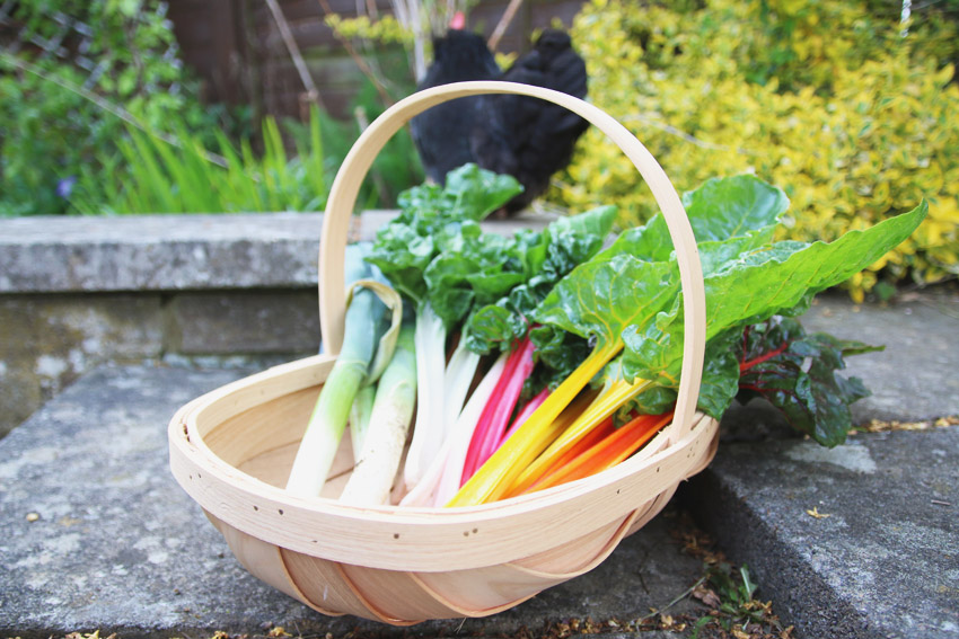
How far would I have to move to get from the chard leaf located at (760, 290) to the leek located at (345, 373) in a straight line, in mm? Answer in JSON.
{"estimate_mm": 362}

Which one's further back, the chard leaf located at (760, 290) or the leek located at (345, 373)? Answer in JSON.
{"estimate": "leek"}

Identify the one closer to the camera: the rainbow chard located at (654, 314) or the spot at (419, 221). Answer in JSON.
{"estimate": "rainbow chard located at (654, 314)"}

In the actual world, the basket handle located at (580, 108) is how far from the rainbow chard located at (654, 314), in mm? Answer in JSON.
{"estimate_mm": 177}

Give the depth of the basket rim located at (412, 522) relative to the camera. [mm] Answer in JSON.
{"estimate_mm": 507}

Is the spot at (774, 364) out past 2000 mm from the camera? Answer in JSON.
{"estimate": false}

